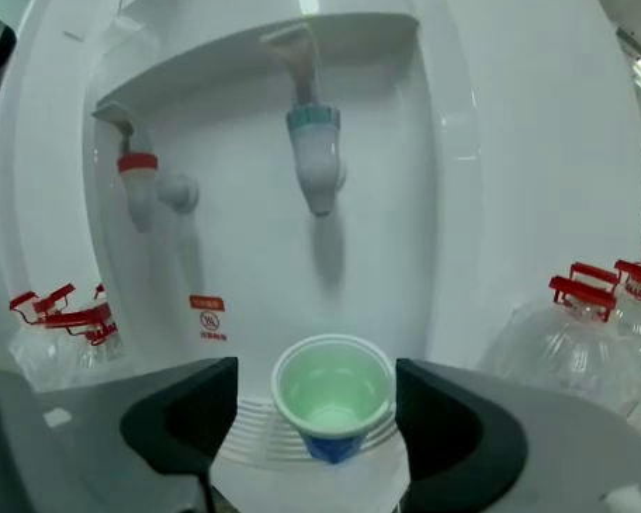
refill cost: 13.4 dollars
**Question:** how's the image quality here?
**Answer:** a bit soft, but clear enough

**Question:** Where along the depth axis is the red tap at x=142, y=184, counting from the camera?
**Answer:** 9.8 cm.

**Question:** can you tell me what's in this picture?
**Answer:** a gripper's two dark fingers are on either side of a cup under the taps of a white water dispenser, with clear plastic bottles with red handles off to the sides.

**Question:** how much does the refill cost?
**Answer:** the refill costs 13.4 dollars.

